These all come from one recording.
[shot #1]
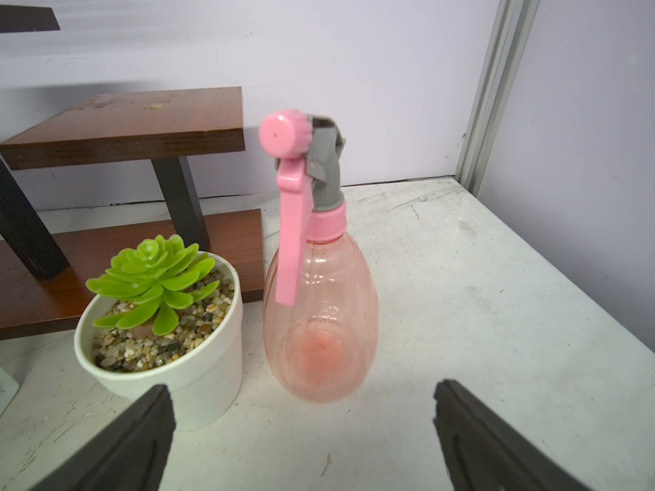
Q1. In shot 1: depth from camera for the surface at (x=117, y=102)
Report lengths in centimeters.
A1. 23.2

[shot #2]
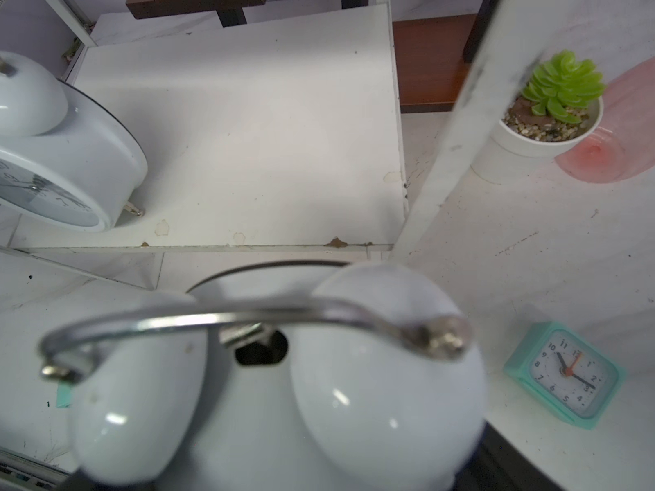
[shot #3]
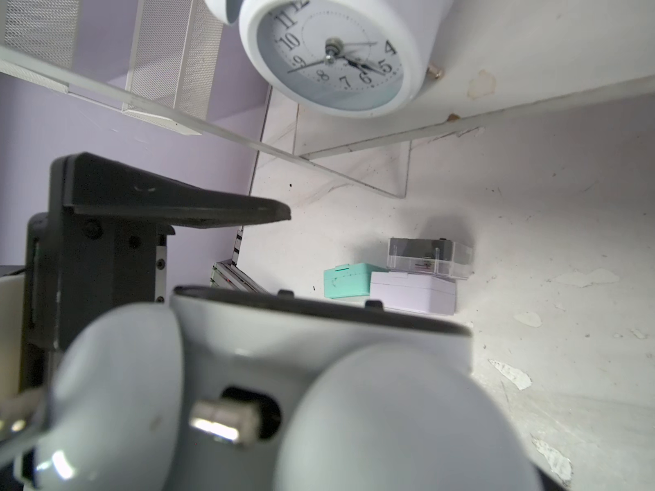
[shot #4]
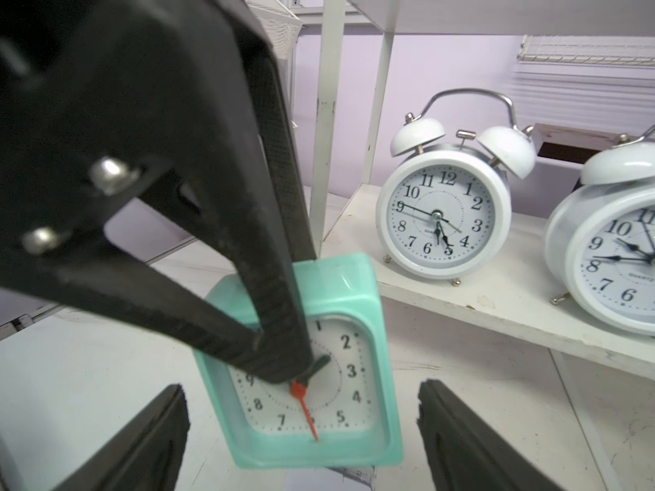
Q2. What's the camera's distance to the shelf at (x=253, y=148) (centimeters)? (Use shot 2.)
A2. 19.5

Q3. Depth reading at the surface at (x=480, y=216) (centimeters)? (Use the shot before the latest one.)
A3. 27.6

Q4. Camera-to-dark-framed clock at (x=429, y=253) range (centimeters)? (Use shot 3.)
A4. 24.7

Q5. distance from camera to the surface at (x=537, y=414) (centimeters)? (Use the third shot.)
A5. 24.0

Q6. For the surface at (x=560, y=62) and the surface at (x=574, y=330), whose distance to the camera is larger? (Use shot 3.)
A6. surface at (x=574, y=330)

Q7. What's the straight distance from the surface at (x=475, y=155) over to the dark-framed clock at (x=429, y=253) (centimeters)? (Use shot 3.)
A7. 11.1

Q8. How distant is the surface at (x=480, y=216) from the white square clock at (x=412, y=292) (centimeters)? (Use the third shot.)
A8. 9.8

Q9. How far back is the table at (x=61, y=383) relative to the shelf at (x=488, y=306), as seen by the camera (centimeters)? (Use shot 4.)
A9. 7.5

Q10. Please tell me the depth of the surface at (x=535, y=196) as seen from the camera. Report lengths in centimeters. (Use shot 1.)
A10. 38.9

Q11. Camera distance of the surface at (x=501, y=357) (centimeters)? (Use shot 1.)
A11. 24.3

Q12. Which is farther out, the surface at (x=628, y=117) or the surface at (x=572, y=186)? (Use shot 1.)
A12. surface at (x=572, y=186)

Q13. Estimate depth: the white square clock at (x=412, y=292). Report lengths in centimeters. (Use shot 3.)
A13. 25.1

